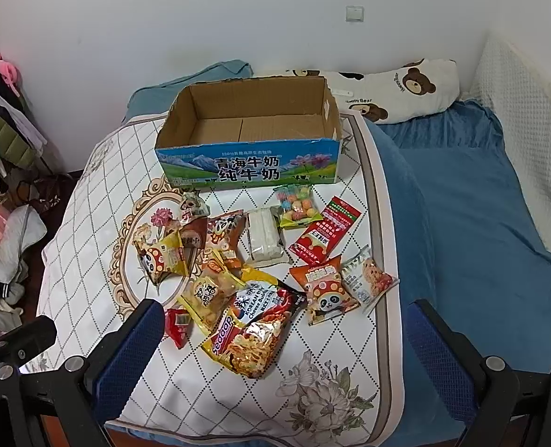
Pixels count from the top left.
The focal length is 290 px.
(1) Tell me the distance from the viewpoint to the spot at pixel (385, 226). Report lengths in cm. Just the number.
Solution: 50.1
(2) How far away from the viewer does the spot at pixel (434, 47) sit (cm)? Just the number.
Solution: 93.9
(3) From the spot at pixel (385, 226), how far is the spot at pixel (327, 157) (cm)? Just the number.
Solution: 16.3
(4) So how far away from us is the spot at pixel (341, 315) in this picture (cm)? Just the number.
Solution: 45.8
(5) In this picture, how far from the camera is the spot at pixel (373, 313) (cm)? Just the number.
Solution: 46.0
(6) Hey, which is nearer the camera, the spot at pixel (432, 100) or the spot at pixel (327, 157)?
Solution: spot at pixel (327, 157)
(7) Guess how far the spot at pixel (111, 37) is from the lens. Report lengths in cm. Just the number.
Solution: 92.5
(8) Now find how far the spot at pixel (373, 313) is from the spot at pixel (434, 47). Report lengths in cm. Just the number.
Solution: 113.9
